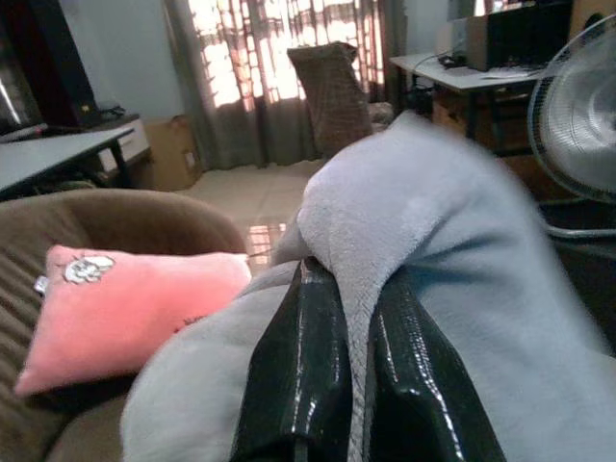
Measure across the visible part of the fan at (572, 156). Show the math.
True size ≈ 47.1 cm
Edge pixels: (572, 40), (572, 238)
Size in the image = 238 - 40 = 198 px
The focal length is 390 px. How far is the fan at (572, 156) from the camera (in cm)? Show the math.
Distance from the camera = focal length · true size / size in the image = 390 · 47.1 / 198 = 92.8 cm
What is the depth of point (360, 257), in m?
0.079
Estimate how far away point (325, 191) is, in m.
0.101
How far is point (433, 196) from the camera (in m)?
0.098
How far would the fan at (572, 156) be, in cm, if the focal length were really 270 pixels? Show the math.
Distance from the camera = focal length · true size / size in the image = 270 · 47.1 / 198 = 64.2 cm
